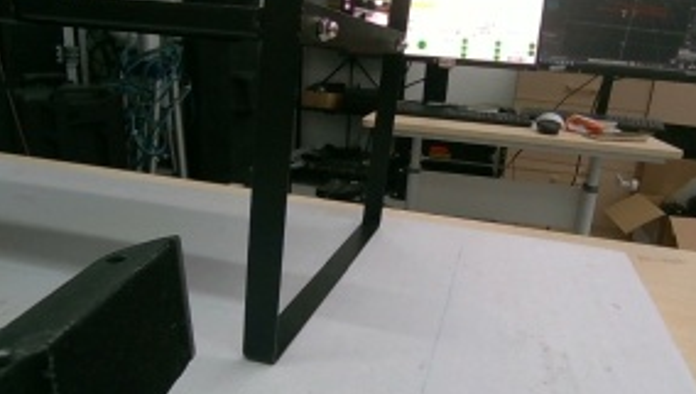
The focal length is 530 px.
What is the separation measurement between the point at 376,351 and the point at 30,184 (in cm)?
38.1

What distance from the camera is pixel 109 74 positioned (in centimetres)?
247.3

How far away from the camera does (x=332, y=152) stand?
10.581ft

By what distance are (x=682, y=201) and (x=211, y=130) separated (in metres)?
2.029

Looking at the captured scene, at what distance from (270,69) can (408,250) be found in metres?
0.209

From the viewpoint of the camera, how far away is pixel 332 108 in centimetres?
305.1

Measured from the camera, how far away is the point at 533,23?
59.12 inches

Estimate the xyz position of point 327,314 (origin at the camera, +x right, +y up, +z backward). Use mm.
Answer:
(-10, -62, -282)

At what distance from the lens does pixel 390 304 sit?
0.296 meters

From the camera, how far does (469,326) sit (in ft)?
0.901

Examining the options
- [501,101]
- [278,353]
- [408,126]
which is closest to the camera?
[278,353]

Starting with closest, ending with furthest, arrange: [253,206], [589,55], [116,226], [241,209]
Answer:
[253,206]
[116,226]
[241,209]
[589,55]

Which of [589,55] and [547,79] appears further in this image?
[547,79]

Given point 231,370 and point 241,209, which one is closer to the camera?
point 231,370

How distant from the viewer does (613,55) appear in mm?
1513

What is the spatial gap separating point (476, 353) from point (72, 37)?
2.604 metres

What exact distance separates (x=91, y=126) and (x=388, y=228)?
1.877 m

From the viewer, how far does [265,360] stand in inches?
9.30

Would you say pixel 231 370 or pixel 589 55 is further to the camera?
pixel 589 55

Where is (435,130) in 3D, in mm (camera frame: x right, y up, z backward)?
(216, 162, -1306)

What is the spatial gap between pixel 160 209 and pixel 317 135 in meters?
2.967

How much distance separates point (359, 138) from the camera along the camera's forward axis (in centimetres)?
329.6

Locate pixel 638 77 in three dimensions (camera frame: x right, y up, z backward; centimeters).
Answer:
(85.3, 35.4, -150.1)
